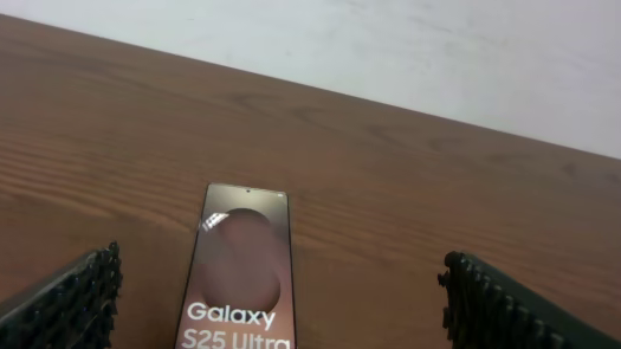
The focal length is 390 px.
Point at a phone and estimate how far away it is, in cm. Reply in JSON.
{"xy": [237, 309], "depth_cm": 25.6}
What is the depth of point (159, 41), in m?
0.585
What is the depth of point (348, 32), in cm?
58.0
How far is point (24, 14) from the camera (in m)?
0.568
